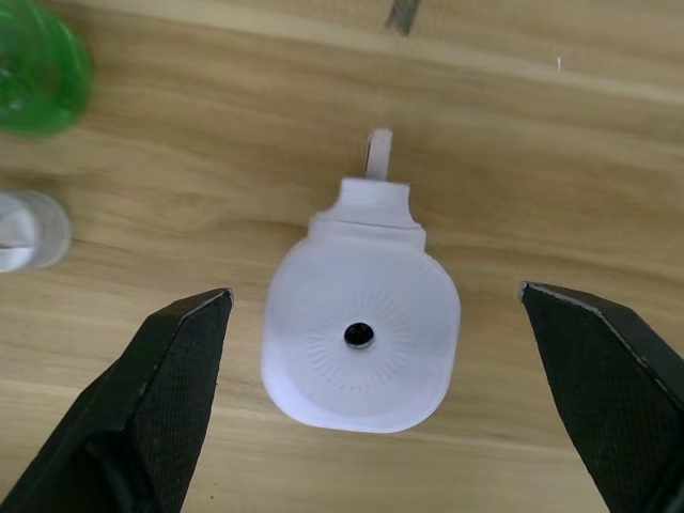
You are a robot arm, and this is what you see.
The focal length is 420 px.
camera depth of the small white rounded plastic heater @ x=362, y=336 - 110 mm
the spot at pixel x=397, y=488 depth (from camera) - 181 mm
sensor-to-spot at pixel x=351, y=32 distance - 151 mm
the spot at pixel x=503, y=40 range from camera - 154 mm
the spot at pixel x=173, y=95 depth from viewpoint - 152 mm
